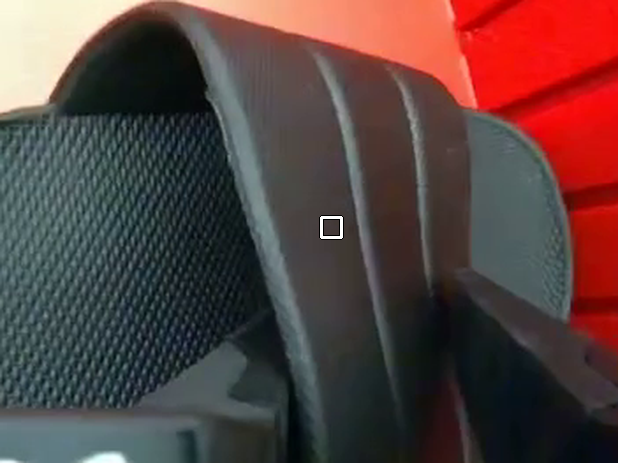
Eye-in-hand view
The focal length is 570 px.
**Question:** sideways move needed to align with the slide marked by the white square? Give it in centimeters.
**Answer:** Left: 1 centimetre

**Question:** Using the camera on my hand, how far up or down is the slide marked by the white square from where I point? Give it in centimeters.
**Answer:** Up: 2 centimetres

